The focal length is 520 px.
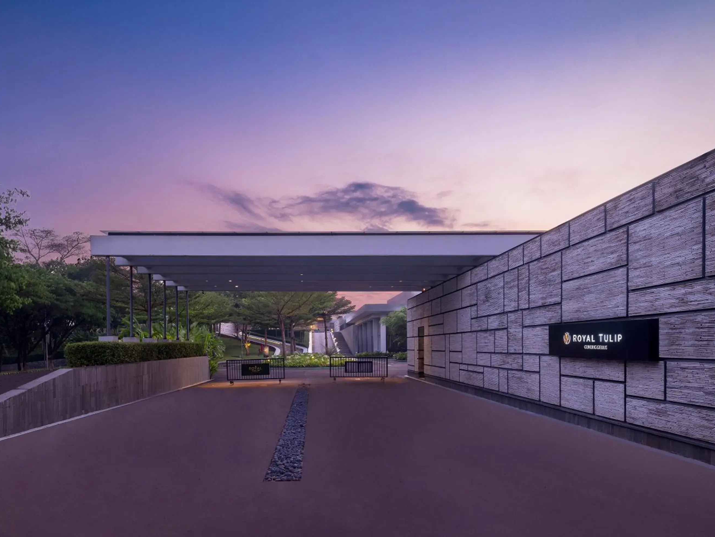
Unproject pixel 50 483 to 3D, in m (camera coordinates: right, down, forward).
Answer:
(-3.06, 2.14, 5.24)

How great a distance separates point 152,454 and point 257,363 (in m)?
14.2

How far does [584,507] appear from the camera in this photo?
428 cm

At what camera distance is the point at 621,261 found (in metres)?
7.57

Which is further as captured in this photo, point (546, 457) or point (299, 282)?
point (299, 282)

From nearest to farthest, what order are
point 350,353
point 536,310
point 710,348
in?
point 710,348, point 536,310, point 350,353

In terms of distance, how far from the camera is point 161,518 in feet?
13.6

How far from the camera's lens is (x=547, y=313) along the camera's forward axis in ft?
32.9

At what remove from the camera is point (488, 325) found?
13268 millimetres

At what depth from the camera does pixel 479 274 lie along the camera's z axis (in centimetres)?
1423

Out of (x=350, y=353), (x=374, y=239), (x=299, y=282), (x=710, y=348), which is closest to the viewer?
(x=710, y=348)

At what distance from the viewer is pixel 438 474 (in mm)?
5420

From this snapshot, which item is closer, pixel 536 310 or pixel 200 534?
pixel 200 534

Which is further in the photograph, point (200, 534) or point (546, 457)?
point (546, 457)

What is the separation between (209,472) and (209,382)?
15.5 meters

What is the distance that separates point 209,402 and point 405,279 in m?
9.30

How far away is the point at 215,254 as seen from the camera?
13878 mm

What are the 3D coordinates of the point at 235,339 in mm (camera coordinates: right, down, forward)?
(-14229, 8300, 60909)

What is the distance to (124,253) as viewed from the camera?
1378 cm

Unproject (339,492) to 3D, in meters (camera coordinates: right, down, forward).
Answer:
(-0.17, 2.06, 4.81)

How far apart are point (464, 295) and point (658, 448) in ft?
29.6

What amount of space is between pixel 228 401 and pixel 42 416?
4505mm

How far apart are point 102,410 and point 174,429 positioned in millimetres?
3379
